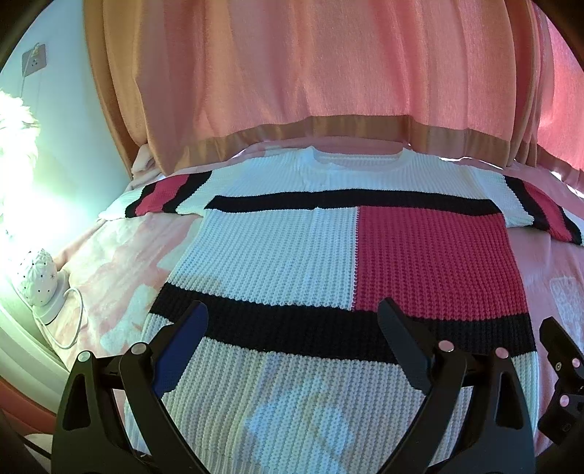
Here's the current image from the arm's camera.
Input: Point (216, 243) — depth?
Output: 27.0 centimetres
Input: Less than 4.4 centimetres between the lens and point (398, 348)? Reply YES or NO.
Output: NO
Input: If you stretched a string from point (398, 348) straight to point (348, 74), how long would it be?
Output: 46.5 centimetres
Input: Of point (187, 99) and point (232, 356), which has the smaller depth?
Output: point (232, 356)
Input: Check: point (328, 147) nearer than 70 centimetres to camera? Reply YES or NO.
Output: YES
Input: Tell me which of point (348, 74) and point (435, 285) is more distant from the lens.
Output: point (348, 74)
